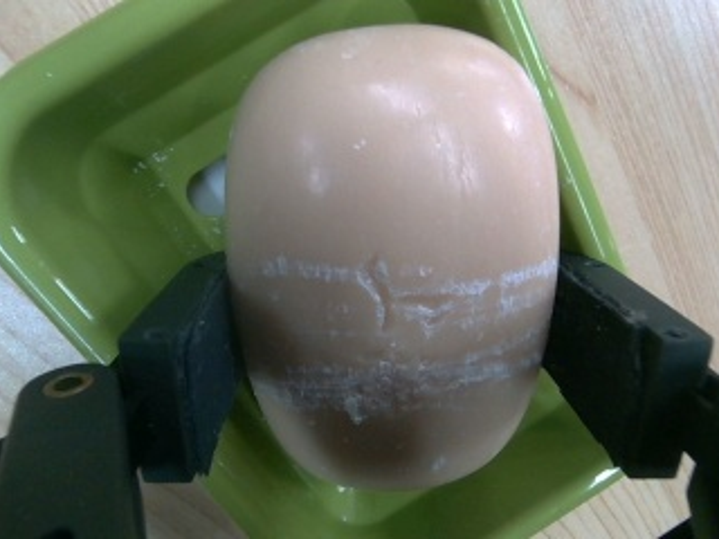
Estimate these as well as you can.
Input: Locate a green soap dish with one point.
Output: (48, 169)
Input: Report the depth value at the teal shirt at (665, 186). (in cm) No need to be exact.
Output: This photo doesn't show any teal shirt.
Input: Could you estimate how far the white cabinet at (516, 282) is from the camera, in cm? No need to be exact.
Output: The camera can't see the white cabinet from here.
